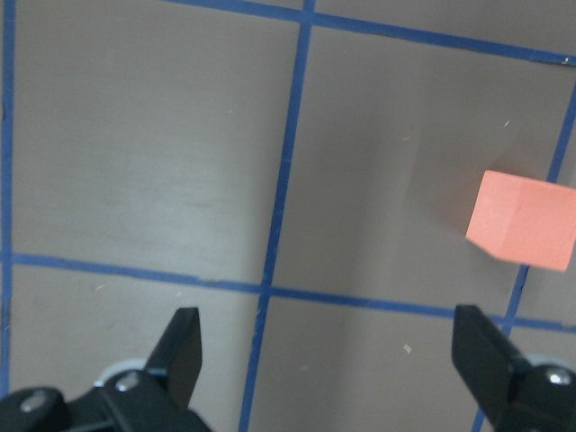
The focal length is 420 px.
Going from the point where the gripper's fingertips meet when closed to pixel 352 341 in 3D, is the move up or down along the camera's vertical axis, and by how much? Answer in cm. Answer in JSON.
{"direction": "down", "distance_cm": 8.5}

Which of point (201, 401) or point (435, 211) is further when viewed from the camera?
point (201, 401)

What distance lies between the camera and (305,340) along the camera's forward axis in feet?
1.340

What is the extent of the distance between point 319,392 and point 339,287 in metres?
0.114

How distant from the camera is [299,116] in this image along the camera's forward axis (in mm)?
360

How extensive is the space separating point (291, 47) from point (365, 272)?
209mm

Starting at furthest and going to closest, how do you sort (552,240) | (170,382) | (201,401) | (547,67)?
(201,401), (547,67), (552,240), (170,382)

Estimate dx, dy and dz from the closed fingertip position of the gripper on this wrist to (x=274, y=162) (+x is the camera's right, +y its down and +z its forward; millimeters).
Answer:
(-30, -84, 209)

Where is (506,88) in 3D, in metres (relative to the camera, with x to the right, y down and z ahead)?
(0.180, -0.108, 0.359)

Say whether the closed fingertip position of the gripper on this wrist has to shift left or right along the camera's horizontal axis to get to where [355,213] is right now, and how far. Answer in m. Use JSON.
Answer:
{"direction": "right", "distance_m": 0.043}

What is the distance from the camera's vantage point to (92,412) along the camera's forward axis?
0.094 m

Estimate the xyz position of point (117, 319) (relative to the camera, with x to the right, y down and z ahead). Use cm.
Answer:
(-16.8, 10.0, 39.8)

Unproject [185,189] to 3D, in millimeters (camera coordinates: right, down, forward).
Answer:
(-97, -22, 372)

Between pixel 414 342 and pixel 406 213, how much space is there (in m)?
0.130

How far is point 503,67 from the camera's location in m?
0.355

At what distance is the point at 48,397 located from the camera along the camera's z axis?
0.307ft

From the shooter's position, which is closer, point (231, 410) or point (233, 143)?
point (233, 143)

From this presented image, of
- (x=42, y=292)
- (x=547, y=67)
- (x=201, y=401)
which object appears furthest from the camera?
(x=201, y=401)

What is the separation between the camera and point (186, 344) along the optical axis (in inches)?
4.96

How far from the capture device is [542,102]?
363 mm

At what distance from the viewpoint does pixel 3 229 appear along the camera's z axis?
376 mm

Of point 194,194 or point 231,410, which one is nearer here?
point 194,194

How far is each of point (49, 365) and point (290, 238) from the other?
267mm

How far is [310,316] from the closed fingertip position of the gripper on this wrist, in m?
0.250

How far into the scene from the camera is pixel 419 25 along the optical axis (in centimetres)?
34.6

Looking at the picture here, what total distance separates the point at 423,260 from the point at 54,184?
338 millimetres

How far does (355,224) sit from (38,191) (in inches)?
11.13
